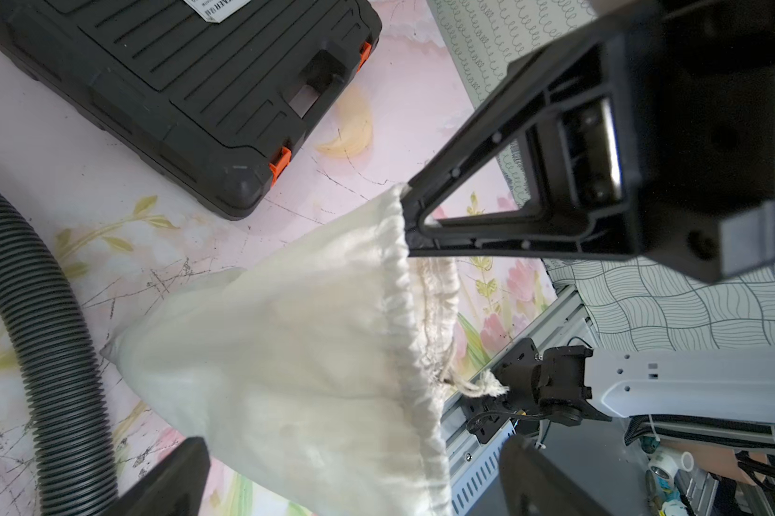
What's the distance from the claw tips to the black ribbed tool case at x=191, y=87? 34 cm.
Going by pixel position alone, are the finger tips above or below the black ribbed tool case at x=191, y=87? Below.
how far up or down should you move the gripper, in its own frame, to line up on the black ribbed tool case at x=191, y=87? Up 10 cm.
